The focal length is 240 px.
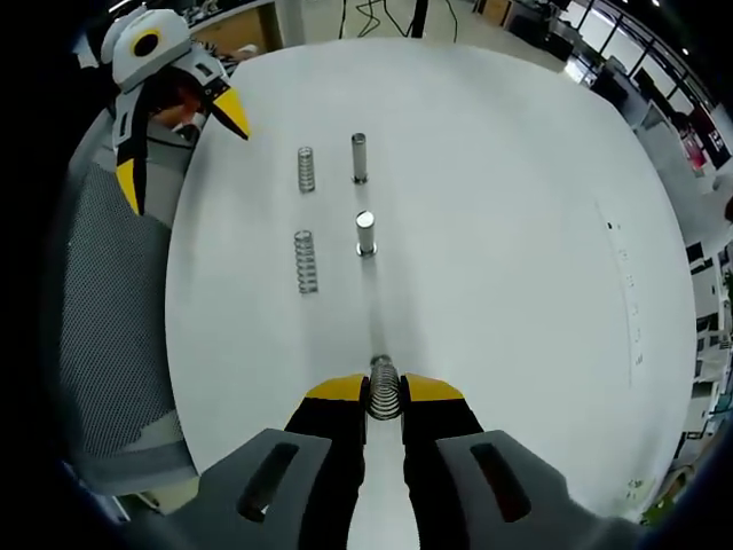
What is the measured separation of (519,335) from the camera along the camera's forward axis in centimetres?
18.8

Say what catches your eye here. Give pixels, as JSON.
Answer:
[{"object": "spring", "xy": [386, 387]}]

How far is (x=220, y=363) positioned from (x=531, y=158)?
1.382ft

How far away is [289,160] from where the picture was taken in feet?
0.757

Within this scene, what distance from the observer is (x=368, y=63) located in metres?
0.295

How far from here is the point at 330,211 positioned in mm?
215

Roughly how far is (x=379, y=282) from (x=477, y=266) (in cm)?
8.8

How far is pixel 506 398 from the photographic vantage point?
0.172m

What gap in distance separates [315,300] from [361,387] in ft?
0.366

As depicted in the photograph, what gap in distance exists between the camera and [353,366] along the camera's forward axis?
0.179m

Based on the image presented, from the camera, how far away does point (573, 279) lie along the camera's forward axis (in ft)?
0.671

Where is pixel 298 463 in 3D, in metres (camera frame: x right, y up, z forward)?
(-0.019, -0.048, 0.044)

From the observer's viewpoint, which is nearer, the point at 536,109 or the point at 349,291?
the point at 349,291

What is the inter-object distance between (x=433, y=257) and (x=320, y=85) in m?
0.299

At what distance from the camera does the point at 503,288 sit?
0.200 metres

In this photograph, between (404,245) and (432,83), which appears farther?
(432,83)

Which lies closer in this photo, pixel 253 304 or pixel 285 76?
pixel 253 304

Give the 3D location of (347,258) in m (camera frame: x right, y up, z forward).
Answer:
(-0.024, 0.010, 0.203)
